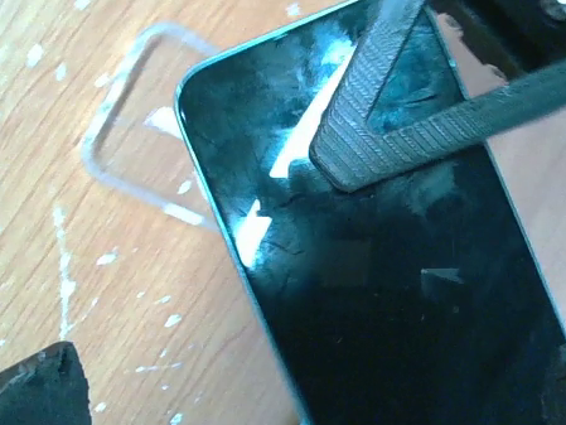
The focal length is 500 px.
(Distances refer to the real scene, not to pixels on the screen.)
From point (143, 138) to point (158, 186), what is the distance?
0.02 metres

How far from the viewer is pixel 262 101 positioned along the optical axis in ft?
0.40

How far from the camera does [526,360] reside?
13.6cm

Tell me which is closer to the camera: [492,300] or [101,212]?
[492,300]

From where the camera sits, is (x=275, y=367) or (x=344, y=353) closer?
(x=344, y=353)

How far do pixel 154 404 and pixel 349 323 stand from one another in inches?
6.66

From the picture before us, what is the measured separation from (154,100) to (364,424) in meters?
0.16

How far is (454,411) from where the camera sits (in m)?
0.13

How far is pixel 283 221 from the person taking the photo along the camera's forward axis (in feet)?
0.41

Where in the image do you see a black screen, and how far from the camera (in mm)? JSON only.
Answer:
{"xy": [409, 298], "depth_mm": 129}

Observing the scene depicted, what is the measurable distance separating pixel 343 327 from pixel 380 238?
0.02m

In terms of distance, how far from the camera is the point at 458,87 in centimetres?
12.3

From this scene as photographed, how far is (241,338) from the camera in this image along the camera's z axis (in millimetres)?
271

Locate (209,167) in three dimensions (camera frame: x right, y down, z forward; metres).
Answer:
(-0.018, -0.011, 0.121)

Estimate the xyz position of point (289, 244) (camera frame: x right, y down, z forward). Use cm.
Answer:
(0.2, 0.8, 12.4)

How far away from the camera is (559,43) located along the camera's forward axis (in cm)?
10.2

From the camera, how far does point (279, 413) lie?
293mm
